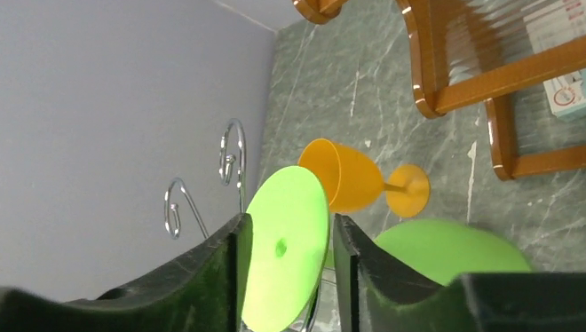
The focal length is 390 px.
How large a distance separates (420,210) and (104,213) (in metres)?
0.55

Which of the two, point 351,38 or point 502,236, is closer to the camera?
point 502,236

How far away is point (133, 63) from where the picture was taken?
73.7 cm

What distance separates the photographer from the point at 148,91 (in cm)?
75.4

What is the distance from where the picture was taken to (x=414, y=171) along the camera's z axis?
52.7cm

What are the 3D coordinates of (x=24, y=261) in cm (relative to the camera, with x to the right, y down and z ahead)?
(-44.2, 15.7, 64.3)

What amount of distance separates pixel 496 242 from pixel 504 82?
0.668 feet

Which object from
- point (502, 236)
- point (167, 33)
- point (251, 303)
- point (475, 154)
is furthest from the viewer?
point (167, 33)

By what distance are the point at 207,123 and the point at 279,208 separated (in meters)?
0.68

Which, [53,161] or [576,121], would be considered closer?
[576,121]

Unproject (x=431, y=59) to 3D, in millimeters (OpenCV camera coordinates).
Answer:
(123, -95, 338)

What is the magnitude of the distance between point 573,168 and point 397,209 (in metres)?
0.23

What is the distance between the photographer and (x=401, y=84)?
1.872 ft

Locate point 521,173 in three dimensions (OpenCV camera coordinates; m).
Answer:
(0.238, 0.008, 0.390)

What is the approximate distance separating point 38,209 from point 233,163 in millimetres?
366

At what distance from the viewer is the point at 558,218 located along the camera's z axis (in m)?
0.38

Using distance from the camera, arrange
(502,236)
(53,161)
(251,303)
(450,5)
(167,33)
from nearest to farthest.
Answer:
1. (251,303)
2. (450,5)
3. (502,236)
4. (53,161)
5. (167,33)

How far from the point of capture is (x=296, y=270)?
153 millimetres

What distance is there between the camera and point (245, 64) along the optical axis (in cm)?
87.1

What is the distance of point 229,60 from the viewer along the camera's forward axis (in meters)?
0.85

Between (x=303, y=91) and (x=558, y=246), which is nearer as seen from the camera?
(x=558, y=246)

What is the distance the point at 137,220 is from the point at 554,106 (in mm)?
688

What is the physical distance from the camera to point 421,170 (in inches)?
20.44
